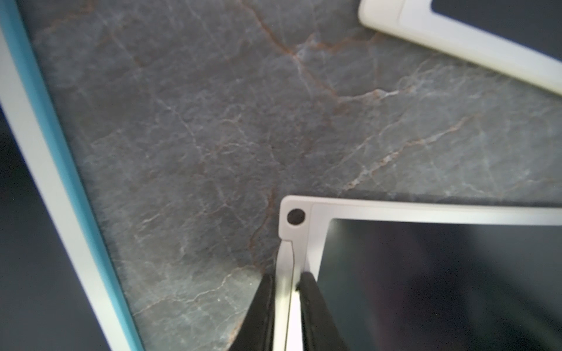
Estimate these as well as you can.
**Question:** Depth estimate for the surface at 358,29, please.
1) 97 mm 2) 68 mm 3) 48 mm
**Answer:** 2

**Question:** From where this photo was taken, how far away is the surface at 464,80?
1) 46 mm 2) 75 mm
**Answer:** 2

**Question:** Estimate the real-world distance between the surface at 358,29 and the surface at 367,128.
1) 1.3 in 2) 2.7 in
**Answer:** 1

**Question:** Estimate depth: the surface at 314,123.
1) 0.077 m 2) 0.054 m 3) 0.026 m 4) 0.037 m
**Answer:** 1

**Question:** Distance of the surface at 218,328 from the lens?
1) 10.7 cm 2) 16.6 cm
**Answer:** 1

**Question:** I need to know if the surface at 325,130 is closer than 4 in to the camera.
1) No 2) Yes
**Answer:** 2

